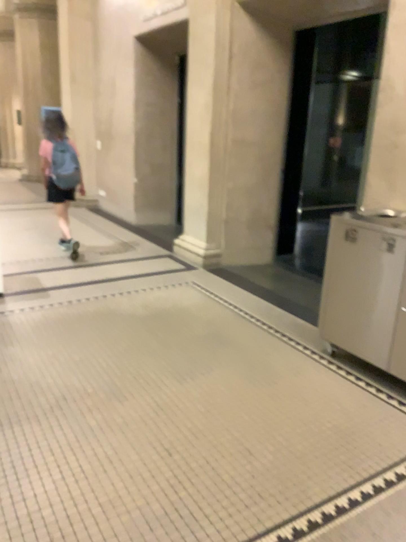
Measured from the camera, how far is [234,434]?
2.37m

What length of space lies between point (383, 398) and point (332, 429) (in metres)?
0.51

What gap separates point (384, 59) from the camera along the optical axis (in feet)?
10.4

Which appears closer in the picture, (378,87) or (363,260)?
(363,260)

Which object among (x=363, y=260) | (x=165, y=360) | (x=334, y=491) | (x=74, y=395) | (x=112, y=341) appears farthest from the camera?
(x=112, y=341)

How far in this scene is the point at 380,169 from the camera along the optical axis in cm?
332

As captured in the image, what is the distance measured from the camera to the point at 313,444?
7.58 ft

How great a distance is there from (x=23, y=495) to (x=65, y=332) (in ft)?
5.26

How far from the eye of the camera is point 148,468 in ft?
6.93

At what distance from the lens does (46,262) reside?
4.86 metres

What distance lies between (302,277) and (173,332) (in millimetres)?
2004

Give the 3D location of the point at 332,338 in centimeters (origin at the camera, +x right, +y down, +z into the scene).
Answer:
(89, 50, 314)

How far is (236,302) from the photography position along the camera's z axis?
13.6 ft

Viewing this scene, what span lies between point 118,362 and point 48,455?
3.04 ft

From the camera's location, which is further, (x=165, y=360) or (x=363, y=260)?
(x=165, y=360)

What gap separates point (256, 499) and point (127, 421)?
2.68ft

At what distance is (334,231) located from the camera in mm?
3018

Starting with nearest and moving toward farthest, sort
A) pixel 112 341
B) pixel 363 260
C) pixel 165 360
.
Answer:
pixel 363 260, pixel 165 360, pixel 112 341

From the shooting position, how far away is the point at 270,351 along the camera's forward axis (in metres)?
3.27

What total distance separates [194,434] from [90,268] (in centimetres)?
282

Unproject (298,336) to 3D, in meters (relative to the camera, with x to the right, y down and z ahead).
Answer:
(0.74, 0.55, 3.51)

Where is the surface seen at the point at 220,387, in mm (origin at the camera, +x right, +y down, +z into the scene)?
(108, 742, 2777)

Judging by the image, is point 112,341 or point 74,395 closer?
point 74,395
